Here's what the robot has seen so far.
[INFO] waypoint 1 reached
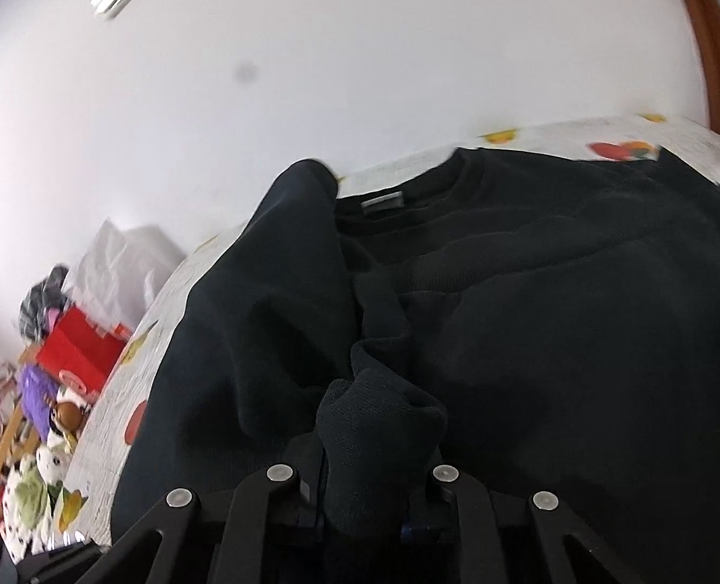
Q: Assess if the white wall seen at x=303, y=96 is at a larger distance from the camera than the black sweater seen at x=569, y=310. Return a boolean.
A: true
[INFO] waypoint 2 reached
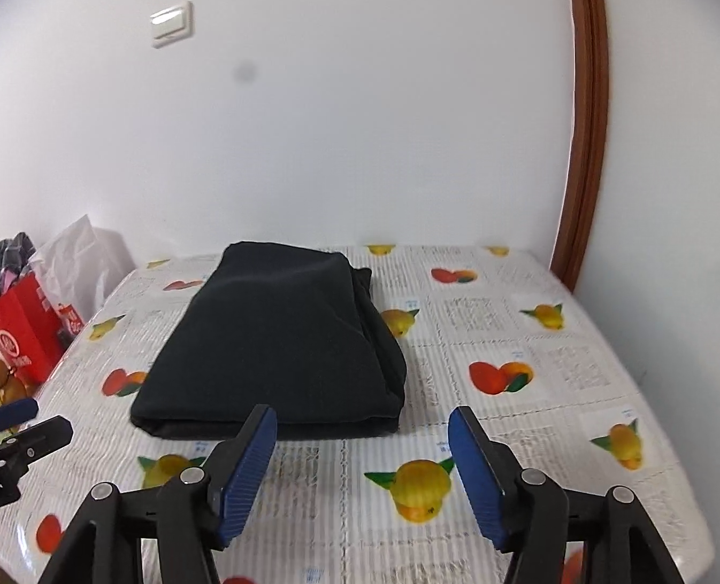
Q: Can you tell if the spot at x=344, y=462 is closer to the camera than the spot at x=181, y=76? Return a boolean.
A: true
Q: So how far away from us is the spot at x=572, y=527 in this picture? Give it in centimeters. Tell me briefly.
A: Roughly 6 cm from the viewpoint.
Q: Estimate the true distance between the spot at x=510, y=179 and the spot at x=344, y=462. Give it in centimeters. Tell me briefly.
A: Straight line: 59 cm.
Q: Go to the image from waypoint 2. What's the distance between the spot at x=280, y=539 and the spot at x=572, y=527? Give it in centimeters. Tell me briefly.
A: About 24 cm.
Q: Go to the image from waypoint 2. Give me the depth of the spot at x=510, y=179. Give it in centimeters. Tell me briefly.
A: Depth: 59 cm.
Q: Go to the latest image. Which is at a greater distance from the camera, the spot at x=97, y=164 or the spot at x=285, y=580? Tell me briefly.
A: The spot at x=97, y=164, by depth.
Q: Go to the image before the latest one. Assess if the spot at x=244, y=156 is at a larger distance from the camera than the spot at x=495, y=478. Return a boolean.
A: true
